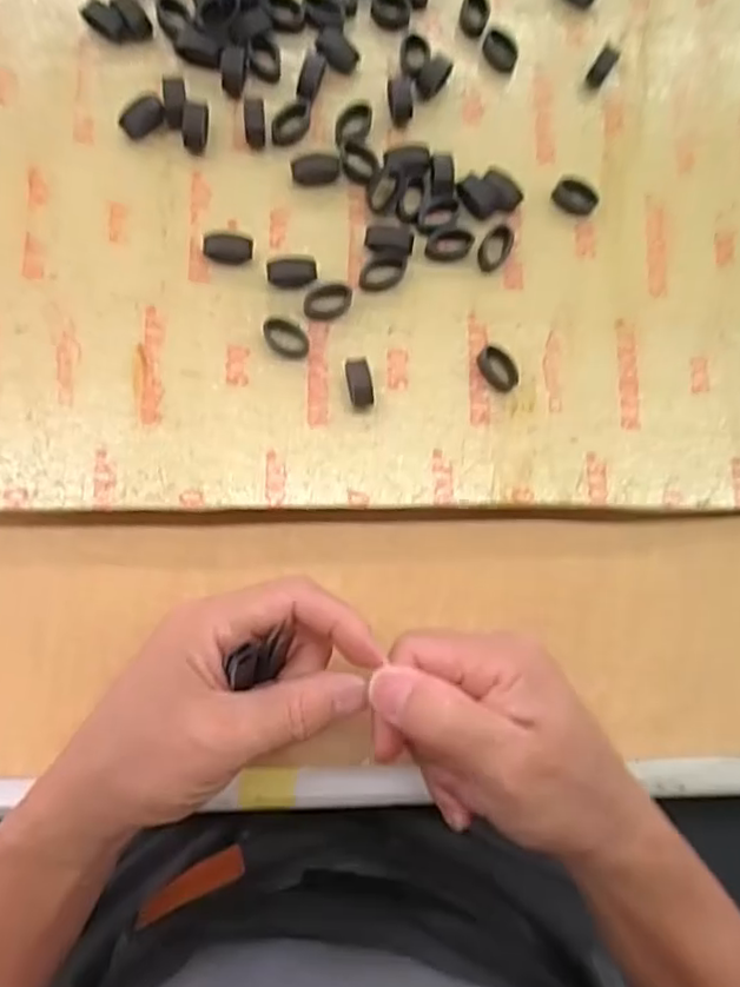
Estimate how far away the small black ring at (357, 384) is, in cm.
32.9
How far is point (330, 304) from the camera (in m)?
0.33
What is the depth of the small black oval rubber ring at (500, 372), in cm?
34.0
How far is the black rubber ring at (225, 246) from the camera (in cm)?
33.4
